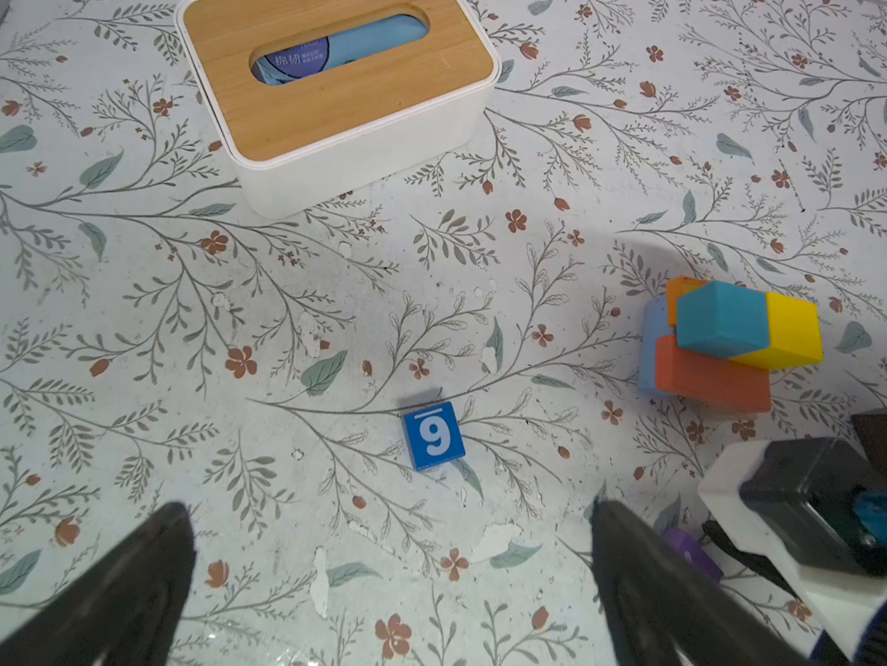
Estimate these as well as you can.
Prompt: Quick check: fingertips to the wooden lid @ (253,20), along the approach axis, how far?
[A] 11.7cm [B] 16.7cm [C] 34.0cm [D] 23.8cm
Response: D

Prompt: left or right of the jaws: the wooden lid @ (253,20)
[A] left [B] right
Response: A

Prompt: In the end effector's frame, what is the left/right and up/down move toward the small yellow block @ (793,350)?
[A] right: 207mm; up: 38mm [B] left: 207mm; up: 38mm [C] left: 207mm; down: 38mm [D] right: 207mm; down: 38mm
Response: D

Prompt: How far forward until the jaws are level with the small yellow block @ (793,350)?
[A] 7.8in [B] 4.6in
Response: B

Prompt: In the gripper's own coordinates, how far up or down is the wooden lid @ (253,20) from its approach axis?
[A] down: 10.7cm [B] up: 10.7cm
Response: B

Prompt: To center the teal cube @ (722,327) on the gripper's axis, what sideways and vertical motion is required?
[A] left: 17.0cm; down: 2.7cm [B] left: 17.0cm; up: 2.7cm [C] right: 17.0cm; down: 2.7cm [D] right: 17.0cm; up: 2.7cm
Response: C

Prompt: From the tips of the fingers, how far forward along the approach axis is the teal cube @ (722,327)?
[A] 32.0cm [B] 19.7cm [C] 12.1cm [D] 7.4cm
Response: C

